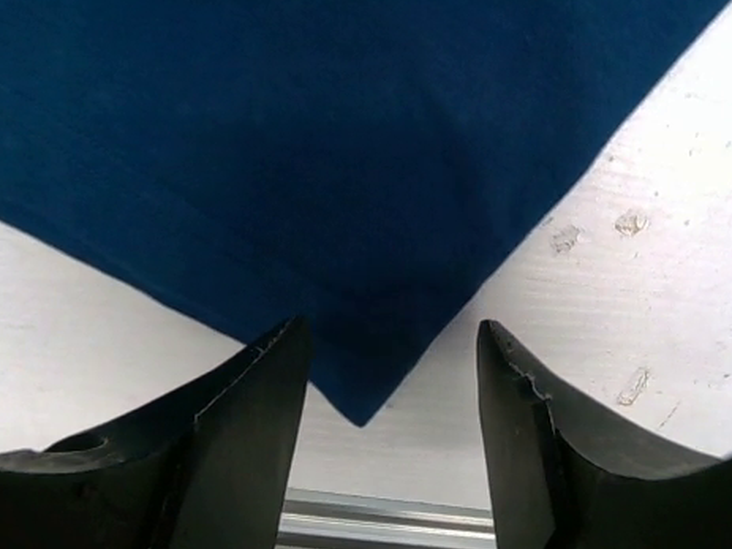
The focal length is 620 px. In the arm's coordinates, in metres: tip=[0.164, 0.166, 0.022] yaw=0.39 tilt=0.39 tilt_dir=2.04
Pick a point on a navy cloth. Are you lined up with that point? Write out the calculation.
Navy cloth: at (271, 98)
Spot straight below the gripper: (394, 310)
Gap right in the picture ≈ -0.026 m
Gap up in the picture ≈ 0.055 m
Picture right, in the arm's axes = (cos(yaw), sin(yaw)) = (cos(0.39), sin(0.39)) = (0.925, 0.380)
Picture up, in the arm's axes = (-sin(yaw), cos(yaw)) = (-0.380, 0.925)
Move = gap right × picture right + gap up × picture up = -0.026 × (0.925, 0.380) + 0.055 × (-0.380, 0.925) = (-0.045, 0.041) m
New position = tip + move = (0.164, 0.166) + (-0.045, 0.041) = (0.119, 0.207) m
Length of the move = √((-0.045)² + 0.041²) = 0.061 m
Lined up (within 0.02 m)? 0.061 ≥ 0.02, so no
